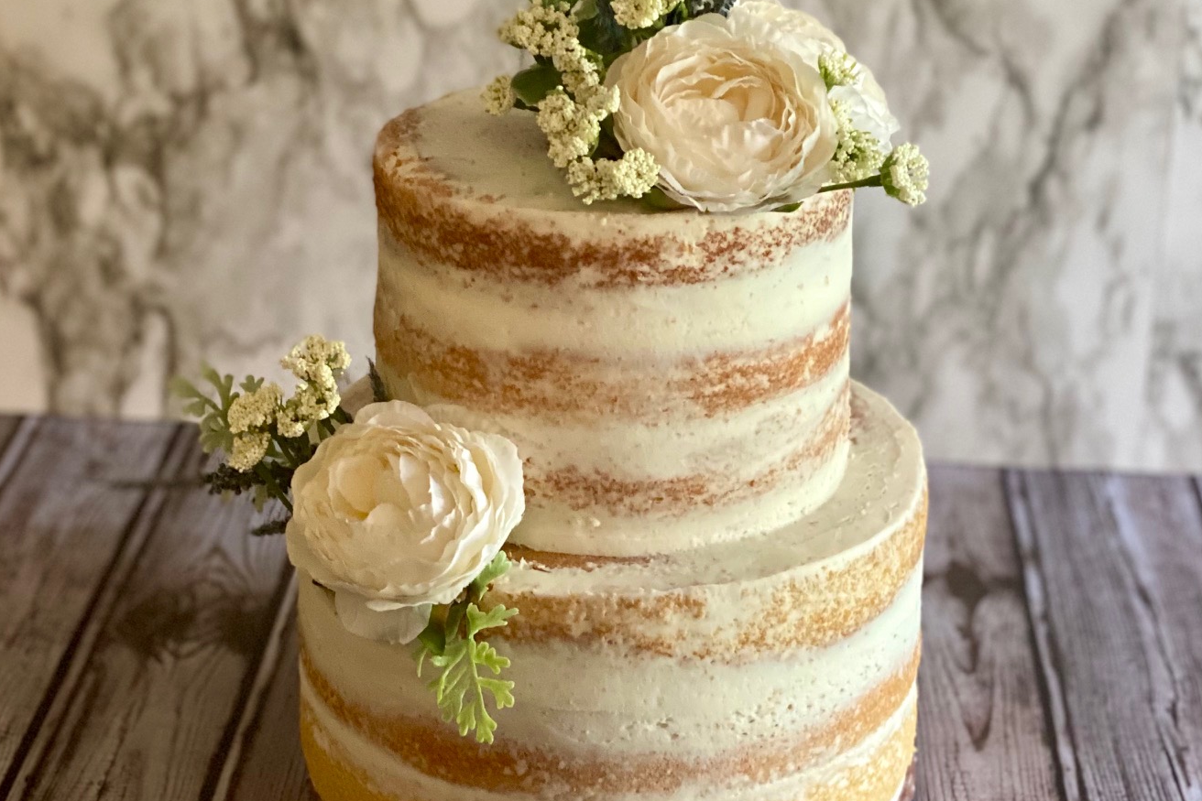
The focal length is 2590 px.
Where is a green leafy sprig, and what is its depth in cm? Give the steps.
Position in the image: (468, 656)
Edge pixels: (464, 736), (499, 552)
Size in pixels = √((499 − 464)² + (736 − 552)²) = 187 px
Physical size ≈ 5.8 cm
Distance = focal length × physical size / size in pixels = 2590 × 5.8 / 187 = 80.3 cm
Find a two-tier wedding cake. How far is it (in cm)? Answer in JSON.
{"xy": [609, 455], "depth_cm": 81.5}
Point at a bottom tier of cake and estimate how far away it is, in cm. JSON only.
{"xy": [650, 722], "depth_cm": 82.6}
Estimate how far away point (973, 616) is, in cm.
107.9
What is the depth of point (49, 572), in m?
1.10
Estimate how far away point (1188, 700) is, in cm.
101.9
